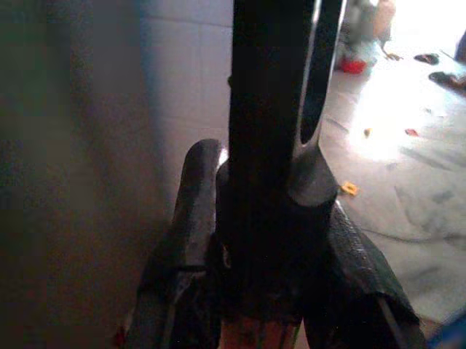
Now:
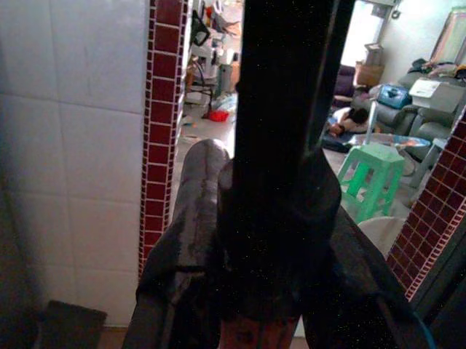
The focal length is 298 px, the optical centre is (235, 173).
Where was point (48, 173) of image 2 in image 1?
[186, 95]
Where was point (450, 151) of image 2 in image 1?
out of view
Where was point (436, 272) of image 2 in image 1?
out of view
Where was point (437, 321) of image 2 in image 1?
out of view
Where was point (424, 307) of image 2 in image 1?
out of view
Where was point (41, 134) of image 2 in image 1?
[183, 53]
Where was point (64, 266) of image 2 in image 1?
hidden
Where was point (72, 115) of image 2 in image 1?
[212, 30]
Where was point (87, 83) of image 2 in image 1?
out of view
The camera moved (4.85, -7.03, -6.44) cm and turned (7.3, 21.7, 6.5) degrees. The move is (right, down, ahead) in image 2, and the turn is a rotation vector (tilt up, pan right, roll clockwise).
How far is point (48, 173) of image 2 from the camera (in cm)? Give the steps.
Same point in image 1: (186, 95)
Lens distortion: small
Corrected for the turn = (186, 95) rotated by (-7.3, -21.7, -6.5) degrees = (51, 140)
Parallax in y = 140 - 173 = -33 px
Pixels from centre = 140 - 173 = -33 px
Depth = (focal length · move down - pixels from centre · move ahead) / parallax = (298 · (-7.03) - (-33) · (-6.44)) / (-33) = (-2094.94 - 212.52) / (-33) = -2307.46 / (-33) = 69.9 cm
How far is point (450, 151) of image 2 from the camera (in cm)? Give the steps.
Same point in image 1: out of view, so can't triangulate
Depth by eye ≈ 94.8 cm
